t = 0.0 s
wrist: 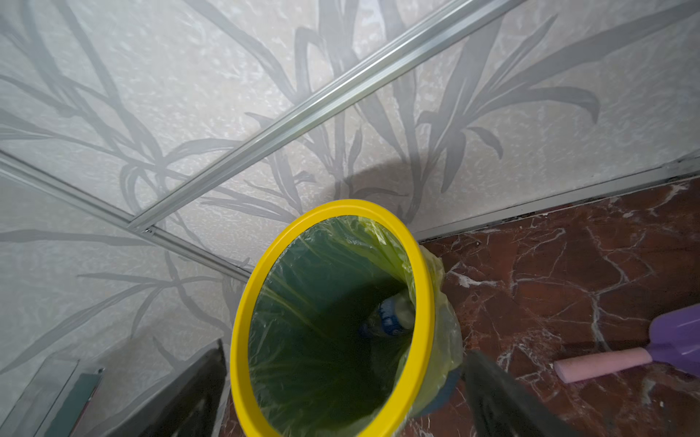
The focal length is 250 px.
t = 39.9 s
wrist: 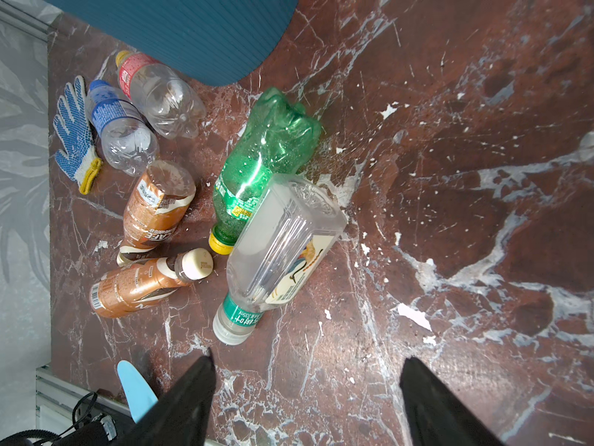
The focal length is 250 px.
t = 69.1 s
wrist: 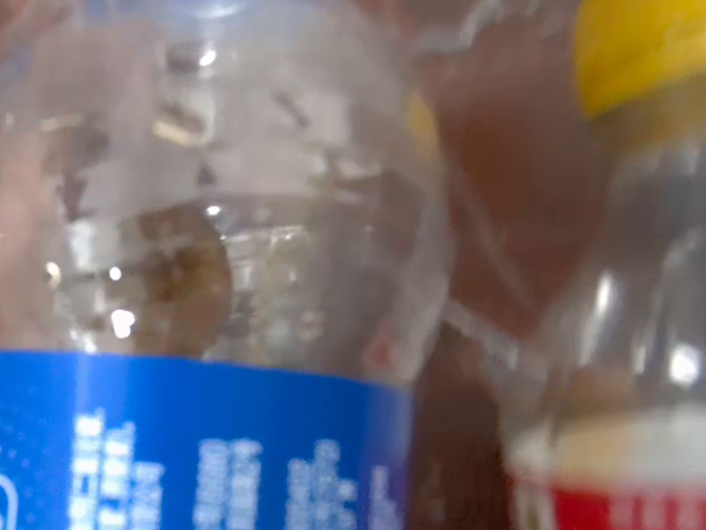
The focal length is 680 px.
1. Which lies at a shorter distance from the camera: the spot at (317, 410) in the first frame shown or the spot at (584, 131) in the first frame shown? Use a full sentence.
Weighing the spot at (317, 410) in the first frame shown against the spot at (584, 131) in the first frame shown for camera distance, the nearer is the spot at (317, 410) in the first frame shown.
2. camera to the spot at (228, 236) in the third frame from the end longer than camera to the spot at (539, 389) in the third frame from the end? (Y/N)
Y
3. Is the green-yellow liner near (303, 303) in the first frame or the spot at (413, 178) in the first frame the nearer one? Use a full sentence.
Between the green-yellow liner near (303, 303) in the first frame and the spot at (413, 178) in the first frame, the one closer to the camera is the green-yellow liner near (303, 303) in the first frame.
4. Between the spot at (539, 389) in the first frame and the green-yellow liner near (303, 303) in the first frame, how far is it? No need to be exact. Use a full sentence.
The direct distance between the green-yellow liner near (303, 303) in the first frame and the spot at (539, 389) in the first frame works out to 377 mm.
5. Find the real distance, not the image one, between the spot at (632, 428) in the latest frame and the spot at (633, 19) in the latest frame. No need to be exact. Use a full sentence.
The distance separating the spot at (632, 428) in the latest frame and the spot at (633, 19) in the latest frame is roughly 50 mm.
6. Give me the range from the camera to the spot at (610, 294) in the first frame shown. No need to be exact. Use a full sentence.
The depth at the spot at (610, 294) in the first frame shown is 368 mm.
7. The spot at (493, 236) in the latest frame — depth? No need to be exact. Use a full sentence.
The spot at (493, 236) in the latest frame is at a depth of 141 mm.
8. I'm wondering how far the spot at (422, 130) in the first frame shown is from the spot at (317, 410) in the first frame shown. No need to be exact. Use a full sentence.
Measured in 3D, the distance from the spot at (317, 410) in the first frame shown to the spot at (422, 130) in the first frame shown is 409 mm.
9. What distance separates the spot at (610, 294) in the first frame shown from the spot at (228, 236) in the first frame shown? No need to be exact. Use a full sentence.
The vector from the spot at (610, 294) in the first frame shown to the spot at (228, 236) in the first frame shown has a length of 820 mm.
